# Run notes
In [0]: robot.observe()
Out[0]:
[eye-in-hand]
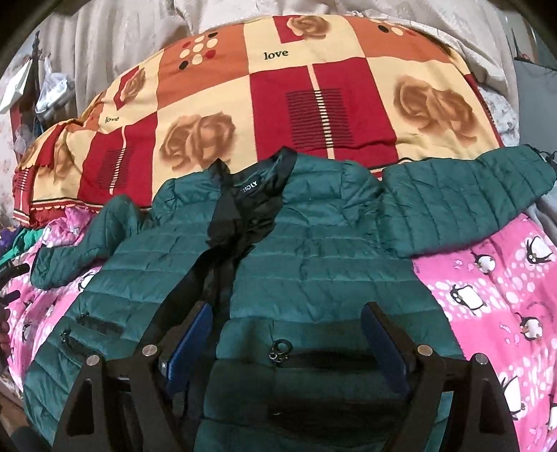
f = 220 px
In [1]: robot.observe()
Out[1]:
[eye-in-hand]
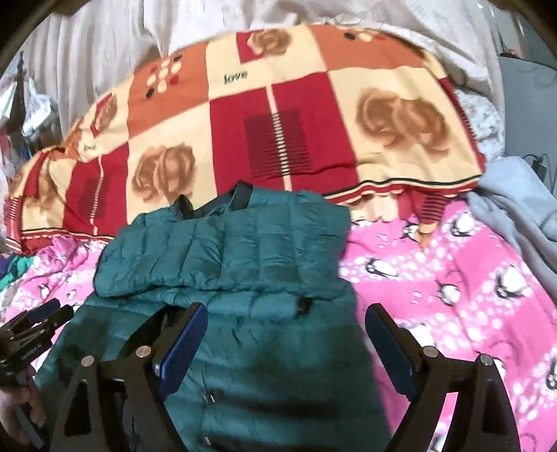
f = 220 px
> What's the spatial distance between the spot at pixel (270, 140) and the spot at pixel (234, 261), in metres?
0.257 metres
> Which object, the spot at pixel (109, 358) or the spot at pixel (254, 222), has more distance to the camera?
the spot at pixel (254, 222)
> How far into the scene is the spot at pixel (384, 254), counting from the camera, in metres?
0.345 metres
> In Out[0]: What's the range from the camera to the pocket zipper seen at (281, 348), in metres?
0.141 metres
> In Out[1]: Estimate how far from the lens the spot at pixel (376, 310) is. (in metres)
0.093 metres
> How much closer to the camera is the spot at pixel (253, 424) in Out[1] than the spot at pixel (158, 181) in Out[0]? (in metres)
0.344 metres
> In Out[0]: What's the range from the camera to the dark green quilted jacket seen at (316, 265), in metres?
0.232 metres
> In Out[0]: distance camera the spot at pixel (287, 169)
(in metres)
0.380 metres
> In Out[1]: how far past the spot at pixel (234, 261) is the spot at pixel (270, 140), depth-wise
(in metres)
0.143 metres
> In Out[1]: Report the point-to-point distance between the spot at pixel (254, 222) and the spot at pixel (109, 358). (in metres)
0.275 metres
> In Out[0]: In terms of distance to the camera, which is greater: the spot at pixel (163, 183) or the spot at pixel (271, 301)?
the spot at pixel (163, 183)
